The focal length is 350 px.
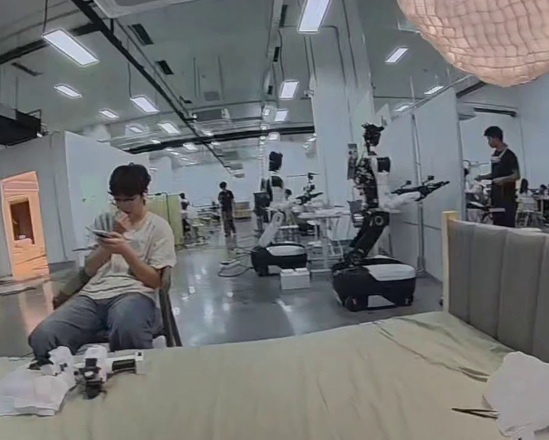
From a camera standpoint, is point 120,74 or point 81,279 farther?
point 120,74

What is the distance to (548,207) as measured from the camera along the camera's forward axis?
25.149 ft

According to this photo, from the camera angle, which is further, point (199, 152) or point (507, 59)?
point (199, 152)

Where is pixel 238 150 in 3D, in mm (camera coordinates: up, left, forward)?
(1592, 802, 7948)

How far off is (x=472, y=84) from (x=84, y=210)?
9940mm

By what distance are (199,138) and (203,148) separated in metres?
0.251

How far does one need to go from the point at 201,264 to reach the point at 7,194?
498.1 centimetres

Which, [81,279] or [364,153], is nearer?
[81,279]

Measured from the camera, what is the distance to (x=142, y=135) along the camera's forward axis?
787.8 centimetres

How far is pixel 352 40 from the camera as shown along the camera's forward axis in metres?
6.254

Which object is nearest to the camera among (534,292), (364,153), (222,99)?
(534,292)

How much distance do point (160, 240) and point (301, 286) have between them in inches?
88.37

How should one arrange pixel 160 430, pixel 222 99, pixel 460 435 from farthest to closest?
pixel 222 99 → pixel 160 430 → pixel 460 435

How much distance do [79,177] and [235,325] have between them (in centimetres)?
593.7

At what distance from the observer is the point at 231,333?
268.0 centimetres

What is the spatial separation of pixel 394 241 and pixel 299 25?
3.325 meters

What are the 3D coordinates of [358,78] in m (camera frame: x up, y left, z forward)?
(2.694, -1.572, 6.286)

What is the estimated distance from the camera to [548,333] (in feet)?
2.349

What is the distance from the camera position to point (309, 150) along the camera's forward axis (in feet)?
24.955

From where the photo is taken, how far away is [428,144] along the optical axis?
327.4 cm

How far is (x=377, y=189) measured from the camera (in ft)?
9.191

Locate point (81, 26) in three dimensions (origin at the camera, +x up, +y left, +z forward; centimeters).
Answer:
(292.5, 270.6, 420.3)

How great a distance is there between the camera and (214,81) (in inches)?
323.53
